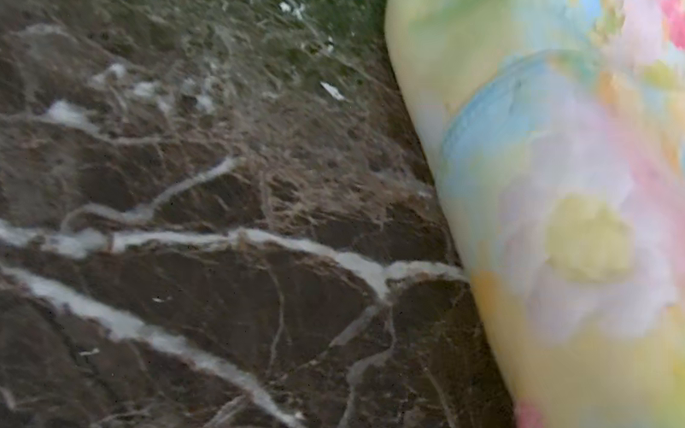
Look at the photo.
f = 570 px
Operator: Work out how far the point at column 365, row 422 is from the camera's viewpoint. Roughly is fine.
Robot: 17cm
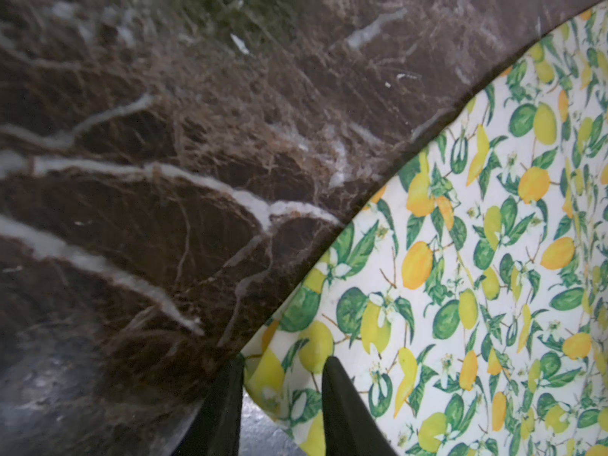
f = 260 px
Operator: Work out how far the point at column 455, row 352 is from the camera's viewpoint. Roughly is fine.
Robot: 15cm
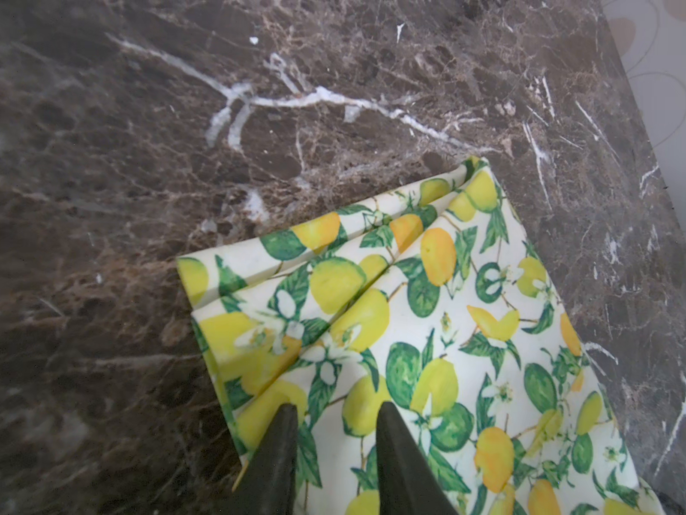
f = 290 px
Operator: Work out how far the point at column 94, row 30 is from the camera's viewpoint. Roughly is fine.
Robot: 10cm
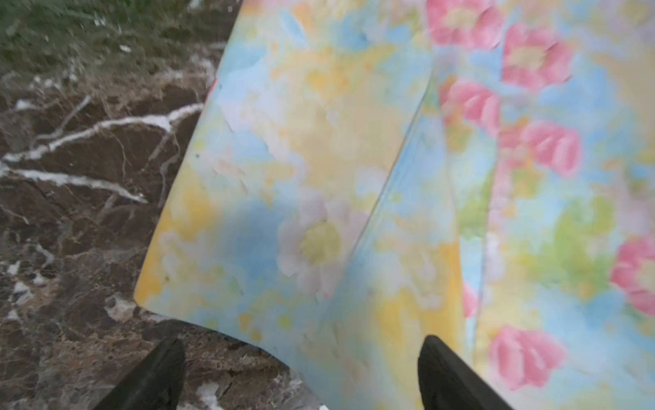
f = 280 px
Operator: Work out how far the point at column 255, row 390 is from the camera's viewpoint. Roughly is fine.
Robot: 14cm
